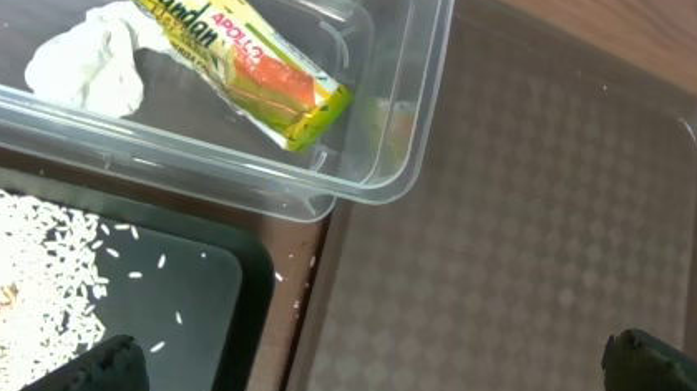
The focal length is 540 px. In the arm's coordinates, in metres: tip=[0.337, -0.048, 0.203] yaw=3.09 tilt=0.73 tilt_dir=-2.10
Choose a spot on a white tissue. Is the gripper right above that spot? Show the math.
White tissue: at (89, 58)
Spot straight below the gripper: (220, 299)
Offset right in the picture ≈ -0.071 m
Offset up in the picture ≈ 0.111 m
Picture right, in the arm's axes = (cos(yaw), sin(yaw)) = (cos(3.09), sin(3.09)) = (-0.999, 0.052)
Picture up, in the arm's axes = (-sin(yaw), cos(yaw)) = (-0.052, -0.999)
Move = offset right × picture right + offset up × picture up = -0.071 × (-0.999, 0.052) + 0.111 × (-0.052, -0.999) = (0.065, -0.115) m
Goal = tip + move = (0.337, -0.048) + (0.065, -0.115) = (0.402, -0.163) m
Distance to move = √(0.065² + (-0.115)²) = 0.132 m
Lined up (within 0.02 m)? 0.132 ≥ 0.02, so no
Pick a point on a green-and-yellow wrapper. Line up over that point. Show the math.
Green-and-yellow wrapper: at (228, 38)
Spot straight below the gripper: (220, 299)
Offset right in the picture ≈ -0.007 m
Offset up in the picture ≈ 0.138 m
Picture right, in the arm's axes = (cos(yaw), sin(yaw)) = (cos(3.09), sin(3.09)) = (-0.999, 0.052)
Picture up, in the arm's axes = (-sin(yaw), cos(yaw)) = (-0.052, -0.999)
Move = offset right × picture right + offset up × picture up = -0.007 × (-0.999, 0.052) + 0.138 × (-0.052, -0.999) = (0.000, -0.138) m
Goal = tip + move = (0.337, -0.048) + (0.000, -0.138) = (0.337, -0.186) m
Distance to move = √(0.000² + (-0.138)²) = 0.138 m
Lined up before moving (within 0.02 m)? 0.138 ≥ 0.02, so no
